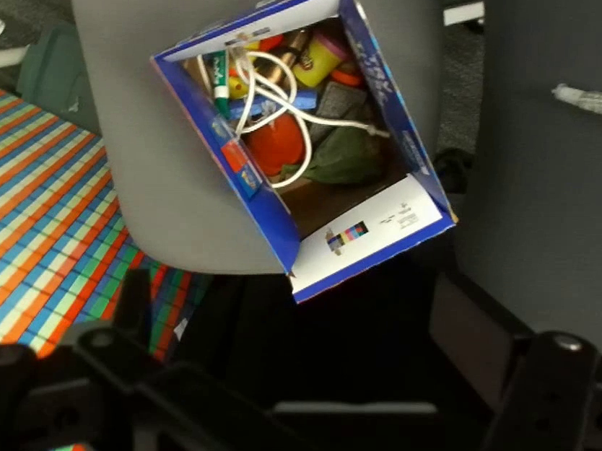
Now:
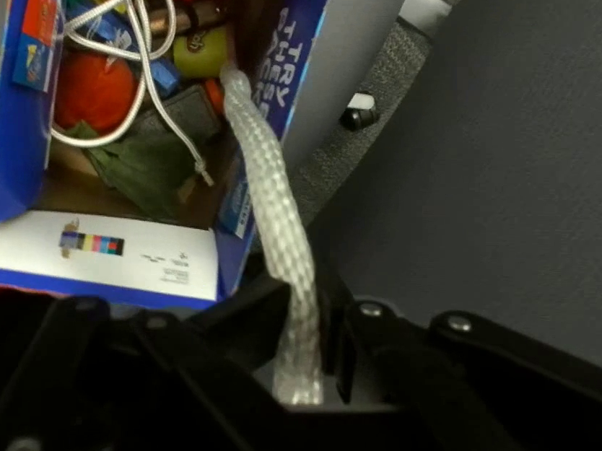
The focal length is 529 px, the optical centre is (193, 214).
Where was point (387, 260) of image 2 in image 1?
[512, 194]
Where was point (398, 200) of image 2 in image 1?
[511, 147]
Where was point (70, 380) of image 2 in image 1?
on the gripper
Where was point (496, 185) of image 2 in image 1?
[572, 139]
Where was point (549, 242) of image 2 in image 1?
out of view
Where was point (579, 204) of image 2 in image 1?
out of view
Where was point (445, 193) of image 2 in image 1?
[540, 144]
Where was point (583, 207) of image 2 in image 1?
out of view
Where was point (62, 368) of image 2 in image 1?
on the gripper
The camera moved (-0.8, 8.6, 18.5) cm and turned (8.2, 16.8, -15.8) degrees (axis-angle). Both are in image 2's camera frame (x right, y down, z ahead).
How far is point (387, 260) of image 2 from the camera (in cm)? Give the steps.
In image 1: (512, 194)
Lens distortion: small
Corrected for the turn = (512, 194) rotated by (-8.2, -16.8, 15.8) degrees = (317, 326)
Shift in x = 317 - 387 = -70 px
Pixels from centre = 317 - 193 = 124 px
Depth = (focal length * move right - pixels from centre * move ahead) / shift = (529 * (-0.8) - 124 * 18.5) / (-70) = (-423.2 - 2294) / (-70) = -2717.2 / (-70) = 38.8 cm
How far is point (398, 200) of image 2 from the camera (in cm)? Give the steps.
In image 1: (511, 147)
Lens distortion: small
Corrected for the turn = (511, 147) rotated by (-8.2, -16.8, 15.8) degrees = (324, 285)
Shift in y = 285 - 200 = 85 px
Pixels from centre = 285 - 214 = 71 px
Depth = (focal length * move down - pixels from centre * move ahead) / shift = (529 * 8.6 - 71 * 18.5) / 85 = (4549.4 - 1313.5) / 85 = 3235.9 / 85 = 38.1 cm
